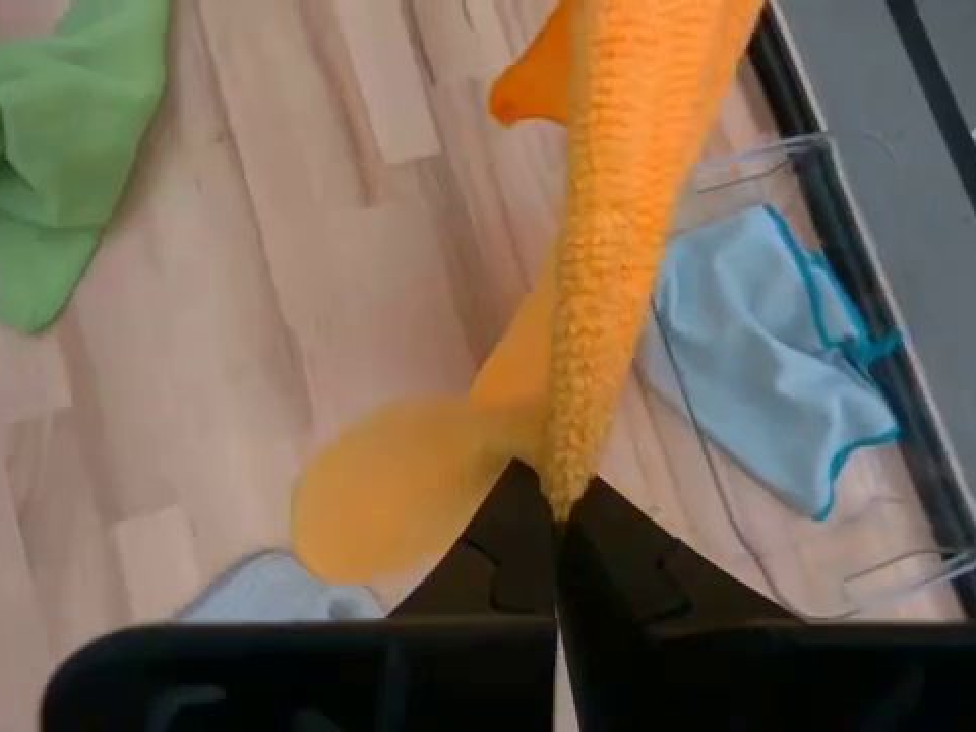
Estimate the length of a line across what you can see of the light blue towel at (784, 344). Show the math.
Physical span ≈ 13.1 cm
Edge pixels: (699, 430), (841, 287)
Span in the image = √((841 - 699)² + (430 - 287)²) = 202 px
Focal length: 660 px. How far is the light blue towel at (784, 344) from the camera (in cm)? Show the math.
Depth = focal length · physical span / span in the image = 660 · 13.1 / 202 = 42.8 cm
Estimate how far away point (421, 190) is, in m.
0.46
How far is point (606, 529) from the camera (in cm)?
7.9
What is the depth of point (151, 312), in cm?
42.8
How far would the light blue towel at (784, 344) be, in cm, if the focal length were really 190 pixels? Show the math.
Depth = focal length · physical span / span in the image = 190 · 13.1 / 202 = 12.3 cm
